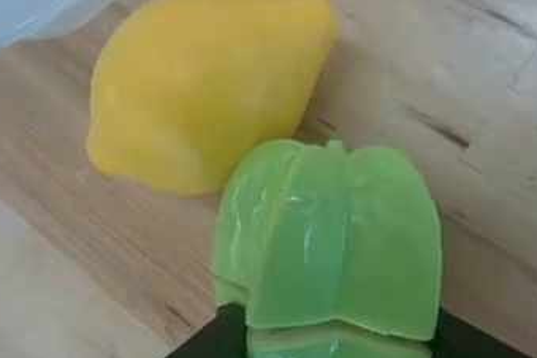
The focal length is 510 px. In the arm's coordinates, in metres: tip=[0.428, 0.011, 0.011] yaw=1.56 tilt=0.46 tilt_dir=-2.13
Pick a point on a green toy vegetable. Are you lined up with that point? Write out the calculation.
Green toy vegetable: pixel (327, 263)
Spot straight below the gripper: (331, 321)
Offset right in the image ≈ 0.006 m
Offset up in the image ≈ 0.016 m
Image right, in the arm's axes = (cos(yaw), sin(yaw)) = (cos(1.56), sin(1.56)) = (0.011, 1.000)
Image up, in the arm's axes = (-sin(yaw), cos(yaw)) = (-1.000, 0.011)
Move = offset right · image right + offset up · image up = 0.006 · (0.011, 1.000) + 0.016 · (-1.000, 0.011) = (-0.016, 0.006) m
New position = tip + move = (0.428, 0.011) + (-0.016, 0.006) = (0.412, 0.017) m
Distance to move = √((-0.016)² + 0.006²) = 0.017 m
Lined up (within 0.02 m)? 0.017 < 0.02, so yes
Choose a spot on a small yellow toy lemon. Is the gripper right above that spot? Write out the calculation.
Small yellow toy lemon: pixel (213, 56)
Spot straight below the gripper: (331, 321)
Offset right in the image ≈ -0.021 m
Offset up in the image ≈ 0.054 m
Image right, in the arm's axes = (cos(yaw), sin(yaw)) = (cos(1.56), sin(1.56)) = (0.011, 1.000)
Image up, in the arm's axes = (-sin(yaw), cos(yaw)) = (-1.000, 0.011)
Move = offset right · image right + offset up · image up = -0.021 · (0.011, 1.000) + 0.054 · (-1.000, 0.011) = (-0.054, -0.020) m
New position = tip + move = (0.428, 0.011) + (-0.054, -0.020) = (0.374, -0.009) m
Distance to move = √((-0.054)² + (-0.020)²) = 0.058 m
Lined up (within 0.02 m)? 0.058 ≥ 0.02, so no
